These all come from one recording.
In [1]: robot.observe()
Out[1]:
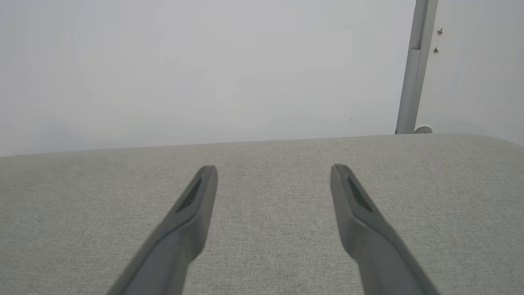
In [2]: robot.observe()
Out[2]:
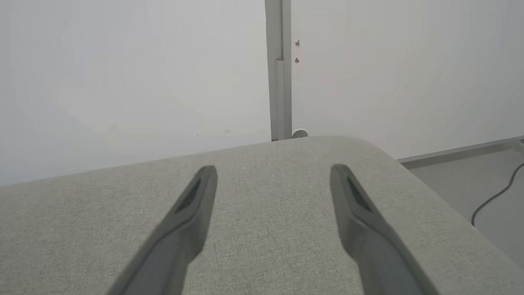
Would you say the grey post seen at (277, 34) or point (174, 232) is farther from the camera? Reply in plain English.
Looking at the grey post seen at (277, 34) and point (174, 232), the one further back is the grey post seen at (277, 34).
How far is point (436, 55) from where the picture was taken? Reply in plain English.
The distance from the camera to point (436, 55) is 27.9 in.
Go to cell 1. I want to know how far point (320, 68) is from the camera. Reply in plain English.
Point (320, 68) appears at a camera distance of 21.8 in.
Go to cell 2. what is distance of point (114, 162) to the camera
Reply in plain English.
The camera sees point (114, 162) at a depth of 23.4 in.
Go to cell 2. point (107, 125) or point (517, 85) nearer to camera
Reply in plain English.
Out of point (107, 125) and point (517, 85), closest to the camera is point (107, 125).
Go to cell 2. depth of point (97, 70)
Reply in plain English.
Point (97, 70) has a depth from the camera of 19.4 in.
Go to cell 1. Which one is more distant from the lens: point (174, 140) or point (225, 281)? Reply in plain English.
Between point (225, 281) and point (174, 140), the one that lies farther from the camera is point (174, 140).
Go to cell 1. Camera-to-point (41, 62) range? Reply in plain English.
The z-distance from the camera to point (41, 62) is 22.1 in.
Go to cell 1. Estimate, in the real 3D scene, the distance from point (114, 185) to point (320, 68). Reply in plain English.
Point (114, 185) and point (320, 68) sit about 16.4 in from each other.
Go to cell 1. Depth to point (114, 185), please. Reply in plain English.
Point (114, 185) is at a depth of 15.1 in.
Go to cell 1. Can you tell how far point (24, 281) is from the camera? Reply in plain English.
The camera's distance to point (24, 281) comes out to 10.8 in.
